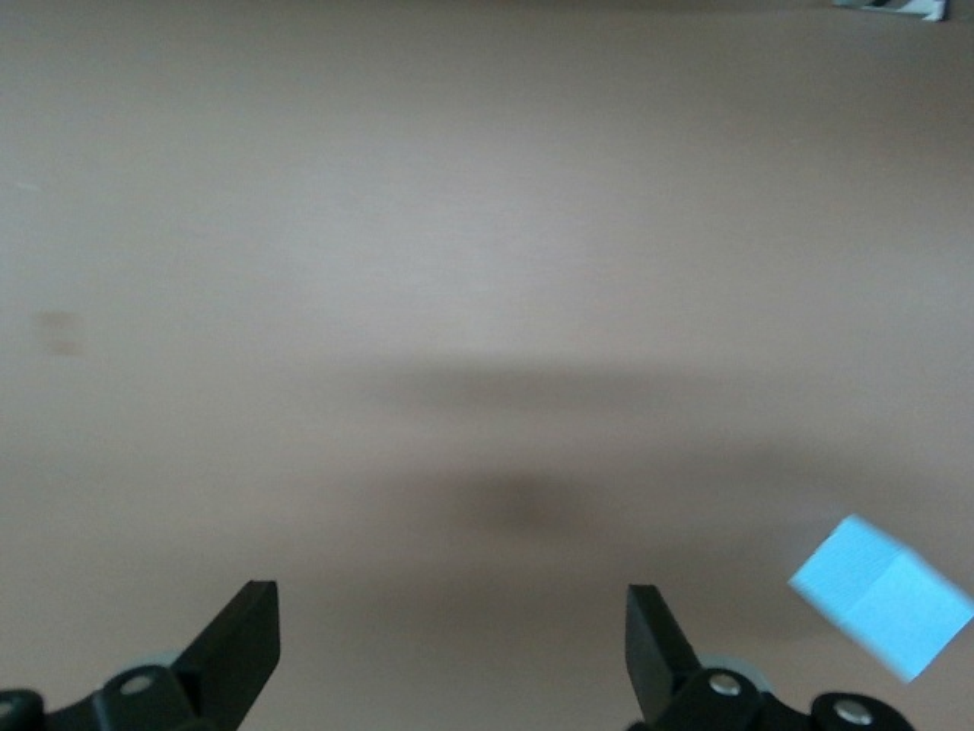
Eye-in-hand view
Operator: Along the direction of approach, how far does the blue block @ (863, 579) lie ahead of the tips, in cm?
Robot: 20.0 centimeters.
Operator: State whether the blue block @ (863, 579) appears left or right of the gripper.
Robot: Right.
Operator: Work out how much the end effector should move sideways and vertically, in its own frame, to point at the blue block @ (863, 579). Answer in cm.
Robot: 24.6 centimeters right, 8.7 centimeters down.
